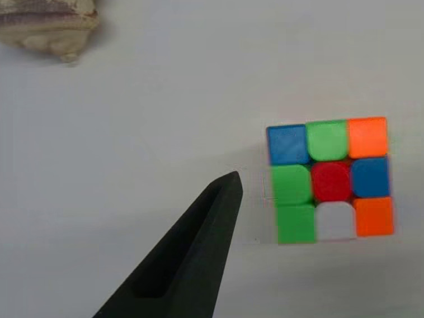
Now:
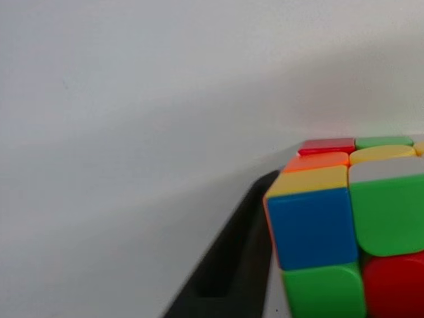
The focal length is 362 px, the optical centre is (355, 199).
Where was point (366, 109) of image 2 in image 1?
[331, 115]
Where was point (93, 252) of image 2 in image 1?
[152, 191]
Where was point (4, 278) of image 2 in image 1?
[92, 203]
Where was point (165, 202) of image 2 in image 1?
[205, 161]
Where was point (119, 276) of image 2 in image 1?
[165, 209]
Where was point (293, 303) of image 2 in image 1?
[275, 181]
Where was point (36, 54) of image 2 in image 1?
[152, 71]
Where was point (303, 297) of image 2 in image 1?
[280, 177]
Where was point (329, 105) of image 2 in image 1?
[311, 112]
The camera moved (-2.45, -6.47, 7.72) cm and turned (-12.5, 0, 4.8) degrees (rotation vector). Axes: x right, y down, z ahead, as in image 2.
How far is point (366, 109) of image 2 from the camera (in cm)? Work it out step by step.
Same point in image 1: (331, 115)
Lens distortion: small
With the camera's turn undone = (331, 115) rotated by (12.5, 0, -4.8) degrees = (318, 29)
Parallax in y = 29 - 109 = -80 px
Pixels from centre = 29 - 199 = -170 px
Depth = (focal length * move down - pixels from centre * move ahead) / parallax = (362 * (-6.47) - (-170) * 7.72) / (-80) = (-2342.14 - (-1312.4)) / (-80) = -1029.74 / (-80) = 12.9 cm
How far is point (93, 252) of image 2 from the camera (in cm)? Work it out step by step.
Same point in image 1: (152, 191)
Lens distortion: small
With the camera's turn undone = (152, 191) rotated by (12.5, 0, -4.8) degrees = (144, 128)
Parallax in y = 128 - 252 = -124 px
Pixels from centre = 128 - 199 = -71 px
Depth = (focal length * move down - pixels from centre * move ahead) / parallax = (362 * (-6.47) - (-71) * 7.72) / (-124) = (-2342.14 - (-548.12)) / (-124) = -1794.02 / (-124) = 14.5 cm
